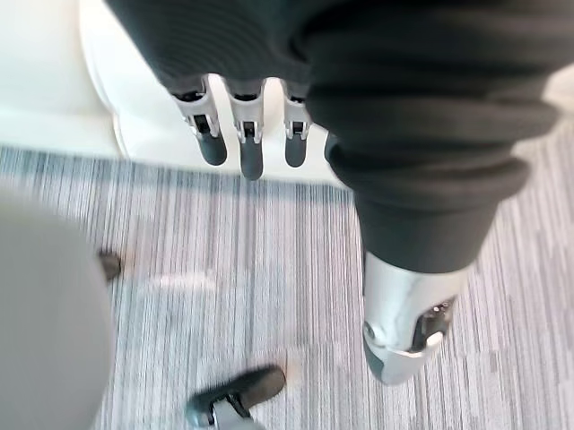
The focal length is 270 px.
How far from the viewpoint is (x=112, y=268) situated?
0.548 meters

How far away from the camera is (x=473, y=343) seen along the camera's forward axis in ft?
2.584

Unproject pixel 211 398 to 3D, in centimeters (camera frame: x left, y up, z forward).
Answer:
(16.6, -35.5, 54.9)

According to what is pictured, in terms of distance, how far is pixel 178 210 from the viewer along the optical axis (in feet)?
2.008

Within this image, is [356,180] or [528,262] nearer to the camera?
[356,180]

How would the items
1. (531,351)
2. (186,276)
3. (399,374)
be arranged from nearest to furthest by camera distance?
(399,374) < (186,276) < (531,351)

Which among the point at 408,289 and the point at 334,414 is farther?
the point at 334,414

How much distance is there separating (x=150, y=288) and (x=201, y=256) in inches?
4.64

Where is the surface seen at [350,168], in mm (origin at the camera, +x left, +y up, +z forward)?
(-13, 12, 61)

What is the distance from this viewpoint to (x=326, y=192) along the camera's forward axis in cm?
74.0

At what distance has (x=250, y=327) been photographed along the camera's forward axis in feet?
2.052

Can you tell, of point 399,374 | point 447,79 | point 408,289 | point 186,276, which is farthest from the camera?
point 186,276

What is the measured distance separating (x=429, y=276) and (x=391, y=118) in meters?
0.041

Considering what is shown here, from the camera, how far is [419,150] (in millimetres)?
51

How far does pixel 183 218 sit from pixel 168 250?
77 mm

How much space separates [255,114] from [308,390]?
0.659 metres

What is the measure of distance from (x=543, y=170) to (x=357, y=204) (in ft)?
4.835

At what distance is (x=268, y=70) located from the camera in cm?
6.2

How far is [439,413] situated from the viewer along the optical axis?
0.712 metres

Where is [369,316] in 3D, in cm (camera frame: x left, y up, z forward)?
(-2.6, -3.2, 9.2)

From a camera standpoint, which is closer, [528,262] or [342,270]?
[342,270]

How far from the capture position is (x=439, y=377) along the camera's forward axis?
0.725 m

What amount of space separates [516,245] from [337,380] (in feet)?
2.636
